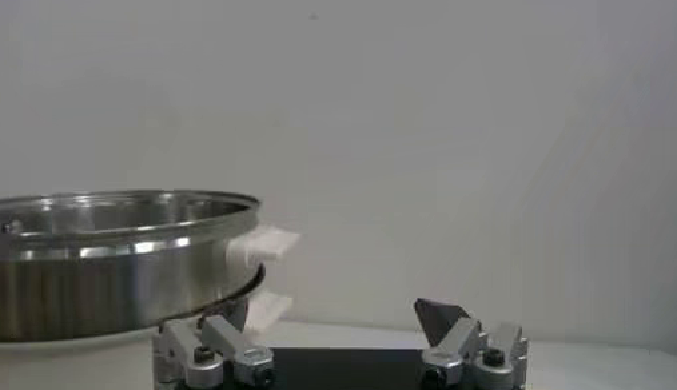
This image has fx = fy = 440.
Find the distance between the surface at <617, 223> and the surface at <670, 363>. 186 mm
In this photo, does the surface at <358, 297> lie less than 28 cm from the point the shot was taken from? no
